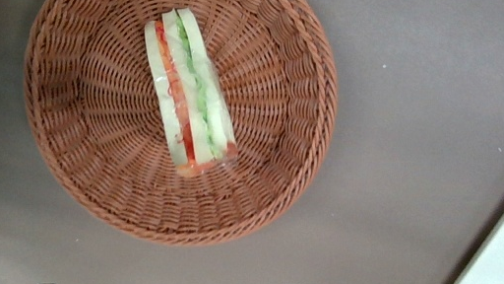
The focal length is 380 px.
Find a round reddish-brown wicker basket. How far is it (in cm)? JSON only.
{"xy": [72, 163], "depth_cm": 40.6}
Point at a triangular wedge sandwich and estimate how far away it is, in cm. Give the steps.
Position in the image: (186, 92)
Endpoints: (158, 100), (218, 81)
Apparent span = √((218 − 158)² + (100 − 81)²) = 63 px
Actual span ≈ 5.1 cm
Depth = focal length × actual span / apparent span = 380 × 5.1 / 63 = 30.8 cm
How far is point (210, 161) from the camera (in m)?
0.289
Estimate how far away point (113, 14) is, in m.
0.369
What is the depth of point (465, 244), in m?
0.434
